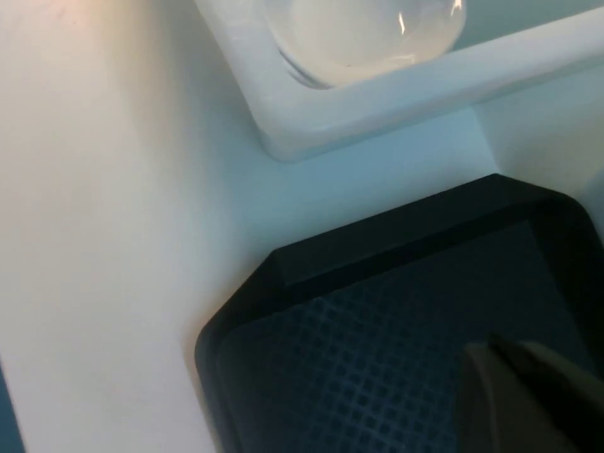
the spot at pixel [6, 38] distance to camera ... 40.0 cm.
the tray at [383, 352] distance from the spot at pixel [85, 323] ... 19.4 cm.
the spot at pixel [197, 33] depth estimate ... 42.3 cm.
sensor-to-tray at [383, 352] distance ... 38.1 cm.
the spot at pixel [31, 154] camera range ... 38.2 cm.
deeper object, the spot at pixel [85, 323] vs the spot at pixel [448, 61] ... The spot at pixel [85, 323].
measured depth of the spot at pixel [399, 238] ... 37.7 cm.
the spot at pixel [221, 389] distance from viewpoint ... 35.8 cm.
